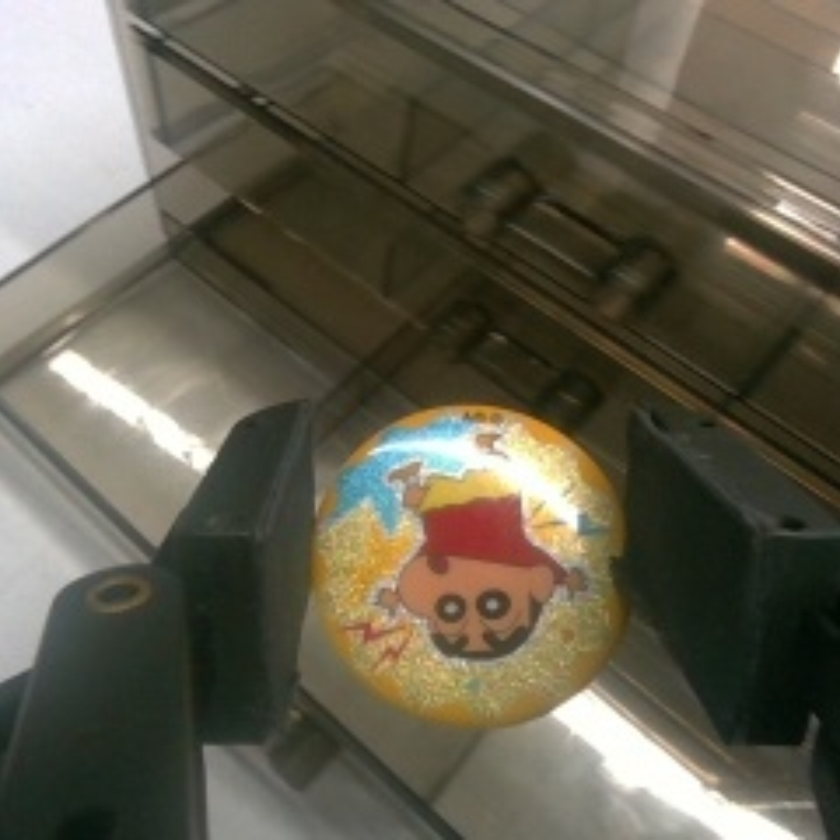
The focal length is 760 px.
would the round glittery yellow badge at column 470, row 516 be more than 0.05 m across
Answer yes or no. No
